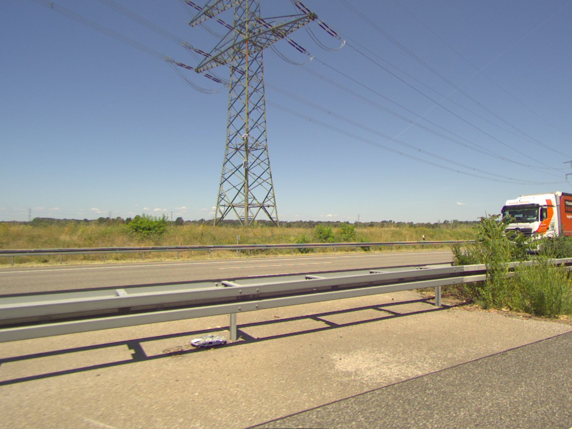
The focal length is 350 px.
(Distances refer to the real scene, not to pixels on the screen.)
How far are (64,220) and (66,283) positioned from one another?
658 inches

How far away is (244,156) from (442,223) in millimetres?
27342

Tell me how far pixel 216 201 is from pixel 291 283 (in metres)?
42.7

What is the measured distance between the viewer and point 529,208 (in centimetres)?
2502

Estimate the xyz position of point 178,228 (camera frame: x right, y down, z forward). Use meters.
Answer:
(-7.97, 0.97, 26.35)

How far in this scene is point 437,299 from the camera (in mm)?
6494

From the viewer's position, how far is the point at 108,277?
36.3ft

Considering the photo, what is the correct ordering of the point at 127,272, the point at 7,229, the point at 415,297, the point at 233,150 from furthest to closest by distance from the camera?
1. the point at 233,150
2. the point at 7,229
3. the point at 127,272
4. the point at 415,297

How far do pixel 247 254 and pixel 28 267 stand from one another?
11.6 metres

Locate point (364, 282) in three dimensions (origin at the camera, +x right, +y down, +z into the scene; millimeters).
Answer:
(1178, 968, 5202)

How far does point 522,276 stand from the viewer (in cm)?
601

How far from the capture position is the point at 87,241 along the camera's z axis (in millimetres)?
22012

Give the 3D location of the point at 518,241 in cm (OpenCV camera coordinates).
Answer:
(541, 61, 803)

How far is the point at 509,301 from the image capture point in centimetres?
607

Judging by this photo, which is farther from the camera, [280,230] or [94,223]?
[280,230]

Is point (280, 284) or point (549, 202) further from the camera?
point (549, 202)

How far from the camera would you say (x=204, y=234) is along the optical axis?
2639 centimetres

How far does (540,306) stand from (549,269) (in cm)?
65

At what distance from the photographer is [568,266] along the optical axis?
6.88m

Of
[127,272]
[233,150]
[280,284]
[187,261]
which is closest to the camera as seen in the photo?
[280,284]

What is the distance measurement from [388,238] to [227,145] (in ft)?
79.3

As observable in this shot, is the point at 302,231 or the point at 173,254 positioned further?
the point at 302,231

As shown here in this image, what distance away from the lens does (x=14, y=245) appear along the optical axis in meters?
20.3
